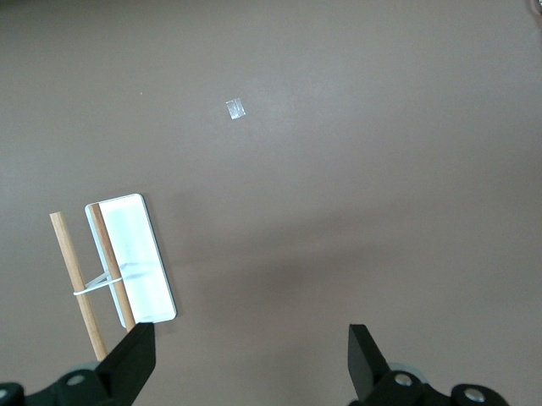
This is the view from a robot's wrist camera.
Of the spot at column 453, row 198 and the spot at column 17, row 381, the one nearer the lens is the spot at column 453, row 198.
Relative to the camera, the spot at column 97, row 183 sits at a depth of 0.573 meters.
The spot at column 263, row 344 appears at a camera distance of 0.607 meters.
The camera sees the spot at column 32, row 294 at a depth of 0.613 meters.
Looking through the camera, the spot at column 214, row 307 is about 0.600 meters away.
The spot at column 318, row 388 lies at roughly 0.616 meters from the camera.
